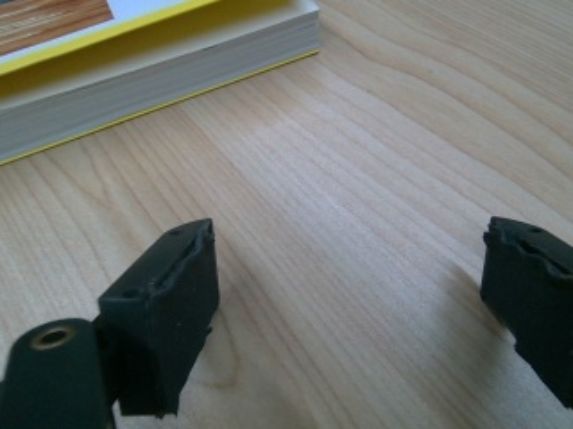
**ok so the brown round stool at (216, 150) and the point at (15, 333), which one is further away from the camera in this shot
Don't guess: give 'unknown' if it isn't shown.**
unknown

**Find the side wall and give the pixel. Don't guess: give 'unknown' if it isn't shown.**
unknown

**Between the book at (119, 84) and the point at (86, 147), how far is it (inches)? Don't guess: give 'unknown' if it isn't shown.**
0.9

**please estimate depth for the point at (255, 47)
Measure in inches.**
5.6

